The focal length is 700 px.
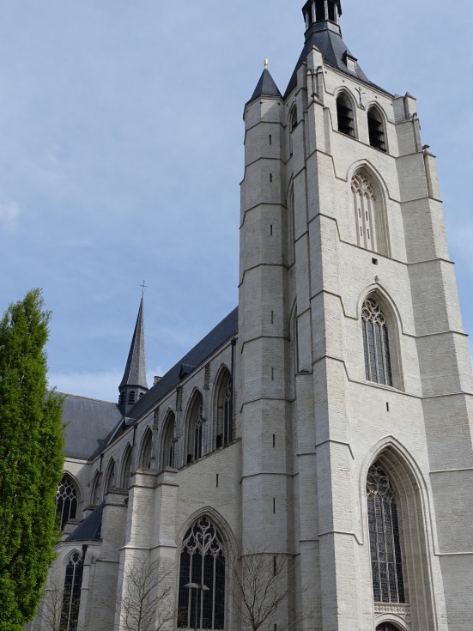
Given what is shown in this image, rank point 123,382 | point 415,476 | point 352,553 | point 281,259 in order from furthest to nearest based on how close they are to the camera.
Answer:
1. point 123,382
2. point 281,259
3. point 415,476
4. point 352,553

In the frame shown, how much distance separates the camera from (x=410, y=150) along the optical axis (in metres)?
30.8

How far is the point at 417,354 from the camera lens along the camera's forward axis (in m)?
26.4

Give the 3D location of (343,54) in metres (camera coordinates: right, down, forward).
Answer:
(5.22, -12.64, 34.43)

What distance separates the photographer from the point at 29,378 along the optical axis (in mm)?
13072

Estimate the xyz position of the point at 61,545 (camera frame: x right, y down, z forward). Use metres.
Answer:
(-6.67, 8.78, 26.68)

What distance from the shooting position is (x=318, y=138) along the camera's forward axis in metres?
27.4

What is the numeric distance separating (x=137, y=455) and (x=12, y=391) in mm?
26628

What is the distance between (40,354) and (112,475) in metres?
29.6

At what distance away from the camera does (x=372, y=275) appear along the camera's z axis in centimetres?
2674

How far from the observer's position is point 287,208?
29.5m

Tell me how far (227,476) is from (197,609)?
14.9 ft

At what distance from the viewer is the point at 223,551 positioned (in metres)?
23.8

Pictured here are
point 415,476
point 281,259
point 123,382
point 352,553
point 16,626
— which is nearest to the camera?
point 16,626

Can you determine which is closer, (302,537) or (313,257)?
(302,537)

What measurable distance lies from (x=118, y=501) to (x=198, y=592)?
241 inches

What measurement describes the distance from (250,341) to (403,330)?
229 inches

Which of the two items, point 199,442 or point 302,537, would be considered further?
point 199,442

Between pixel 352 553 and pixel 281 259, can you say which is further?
pixel 281 259

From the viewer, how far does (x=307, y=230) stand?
26.3 meters

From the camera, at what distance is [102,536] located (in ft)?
83.8

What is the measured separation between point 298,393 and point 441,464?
5.69 meters

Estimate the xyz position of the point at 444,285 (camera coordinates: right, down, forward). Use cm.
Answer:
(807, -117, 2700)
